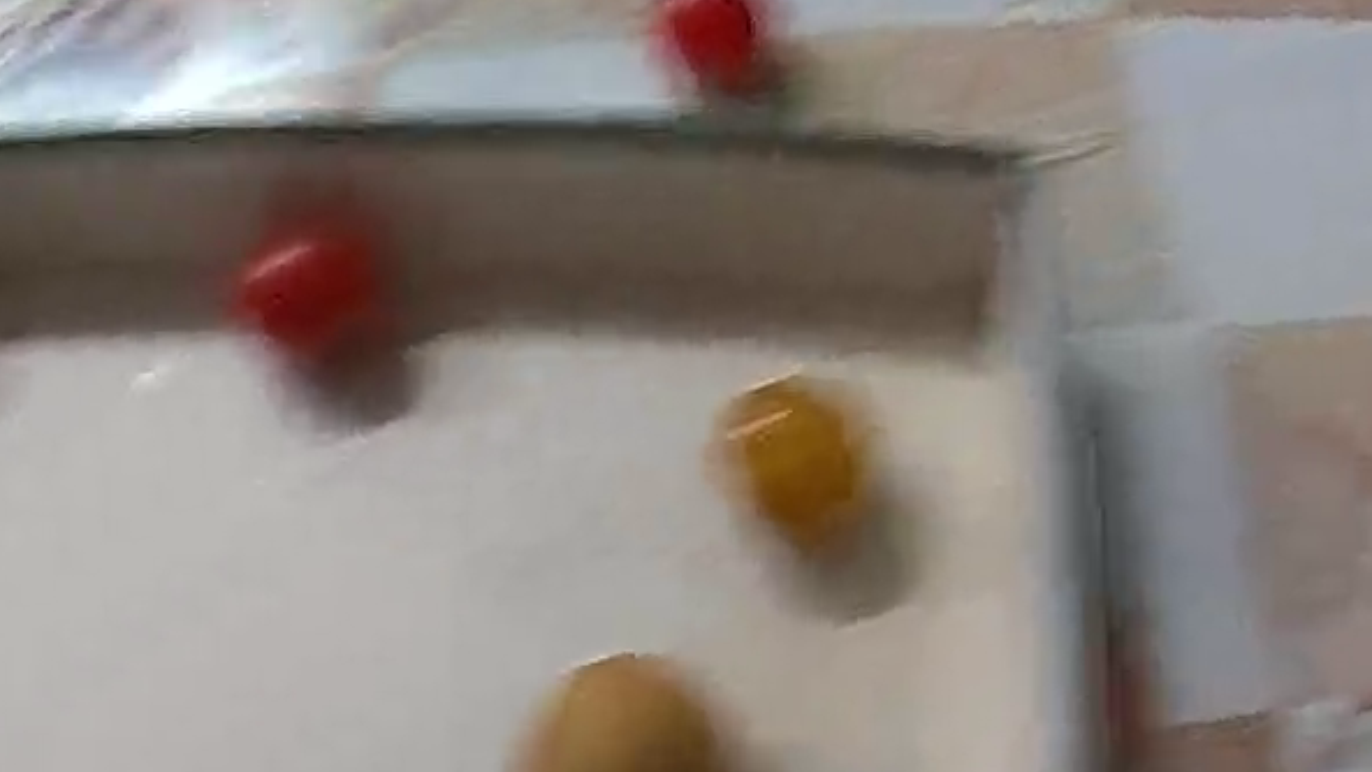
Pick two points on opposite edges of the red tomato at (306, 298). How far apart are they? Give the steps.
Physical span ≈ 2.1 cm
Edges: (266, 339), (366, 239)
Span in the image = √((366 - 266)² + (339 - 239)²) = 141 px
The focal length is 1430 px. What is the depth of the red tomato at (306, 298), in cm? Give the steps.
Depth = focal length × physical span / span in the image = 1430 × 2.1 / 141 = 21.3 cm
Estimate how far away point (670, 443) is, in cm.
21.1
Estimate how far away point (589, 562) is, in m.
0.204
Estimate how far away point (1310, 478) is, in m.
0.210
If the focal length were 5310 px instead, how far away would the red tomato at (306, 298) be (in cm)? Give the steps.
Depth = focal length × physical span / span in the image = 5310 × 2.1 / 141 = 79.1 cm
